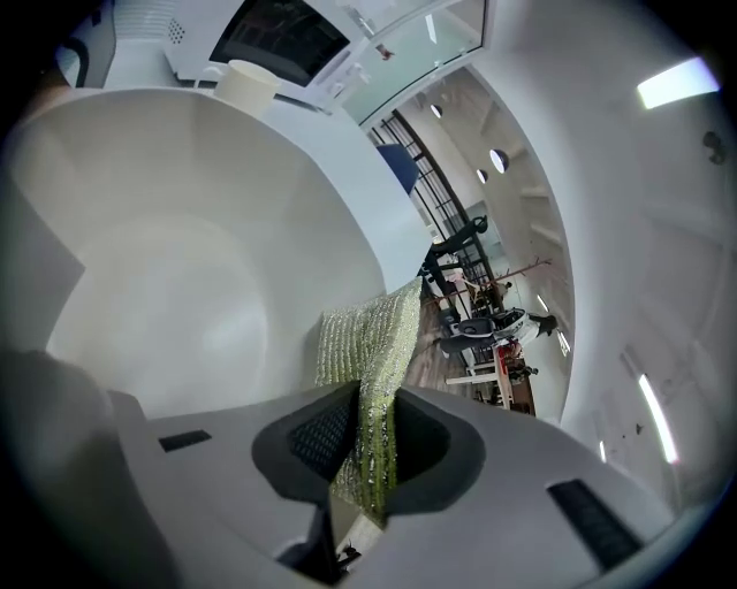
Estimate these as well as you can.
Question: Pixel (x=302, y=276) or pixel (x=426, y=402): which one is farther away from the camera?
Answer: pixel (x=302, y=276)

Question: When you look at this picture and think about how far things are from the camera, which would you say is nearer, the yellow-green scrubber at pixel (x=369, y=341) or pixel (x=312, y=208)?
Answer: yellow-green scrubber at pixel (x=369, y=341)

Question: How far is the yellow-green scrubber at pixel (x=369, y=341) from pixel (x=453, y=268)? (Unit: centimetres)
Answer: 179.7

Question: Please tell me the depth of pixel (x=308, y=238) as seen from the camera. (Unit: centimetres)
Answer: 15.3

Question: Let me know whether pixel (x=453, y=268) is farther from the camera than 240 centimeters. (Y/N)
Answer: N

